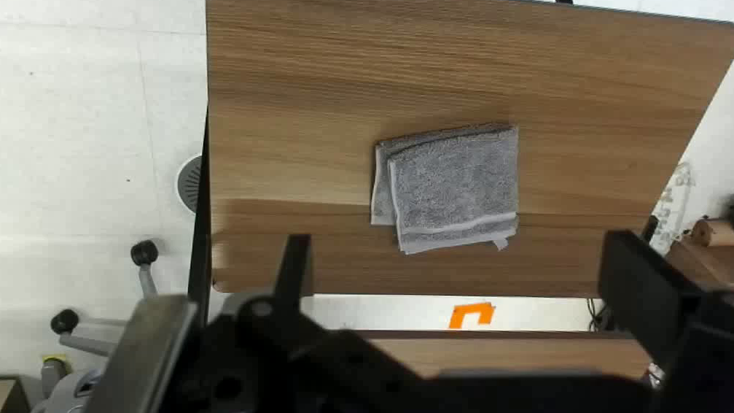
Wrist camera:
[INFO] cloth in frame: true
